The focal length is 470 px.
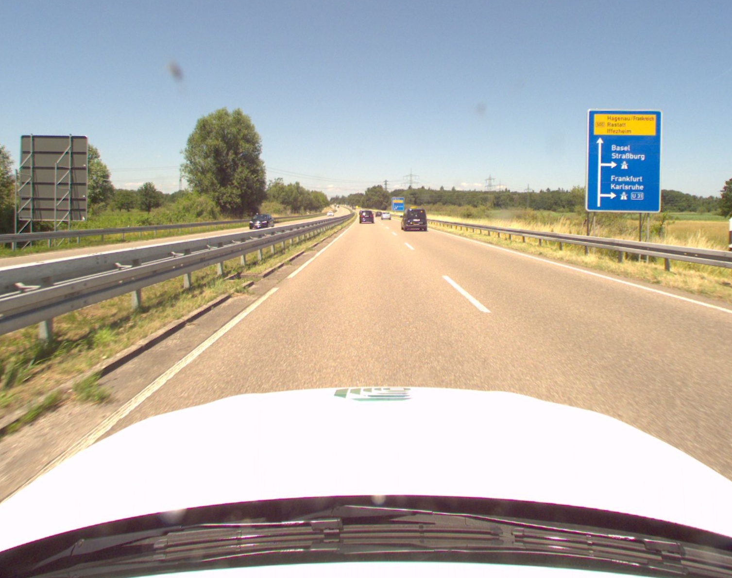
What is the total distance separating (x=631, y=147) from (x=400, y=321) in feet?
44.3

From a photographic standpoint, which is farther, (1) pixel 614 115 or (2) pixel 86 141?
(2) pixel 86 141

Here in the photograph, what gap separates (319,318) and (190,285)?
11.5ft

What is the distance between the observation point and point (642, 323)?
6.40 m

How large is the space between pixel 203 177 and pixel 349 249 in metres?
45.3

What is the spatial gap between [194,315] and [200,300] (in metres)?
0.71

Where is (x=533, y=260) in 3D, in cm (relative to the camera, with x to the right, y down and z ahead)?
(511, -90, 1439)

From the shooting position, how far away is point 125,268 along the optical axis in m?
6.14

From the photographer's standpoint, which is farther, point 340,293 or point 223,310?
point 340,293

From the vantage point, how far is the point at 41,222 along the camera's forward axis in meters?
26.6

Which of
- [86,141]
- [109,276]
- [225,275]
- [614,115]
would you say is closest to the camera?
[109,276]

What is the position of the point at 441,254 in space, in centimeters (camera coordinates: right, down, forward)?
(269, -128, 1680)

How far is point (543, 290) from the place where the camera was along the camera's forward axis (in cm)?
905

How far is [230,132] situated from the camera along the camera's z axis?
186 feet

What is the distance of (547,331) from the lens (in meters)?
6.08

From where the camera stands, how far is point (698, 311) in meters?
7.16

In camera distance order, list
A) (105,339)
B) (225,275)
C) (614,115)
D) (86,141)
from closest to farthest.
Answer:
1. (105,339)
2. (225,275)
3. (614,115)
4. (86,141)

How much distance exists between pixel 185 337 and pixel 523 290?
20.1 ft

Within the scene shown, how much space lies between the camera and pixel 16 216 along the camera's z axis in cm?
2497

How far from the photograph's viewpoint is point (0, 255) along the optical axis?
16.6 metres

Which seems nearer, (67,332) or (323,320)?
(67,332)

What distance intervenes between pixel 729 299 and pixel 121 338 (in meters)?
9.16

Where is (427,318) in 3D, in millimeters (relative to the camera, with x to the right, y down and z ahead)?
(864, 377, 6783)
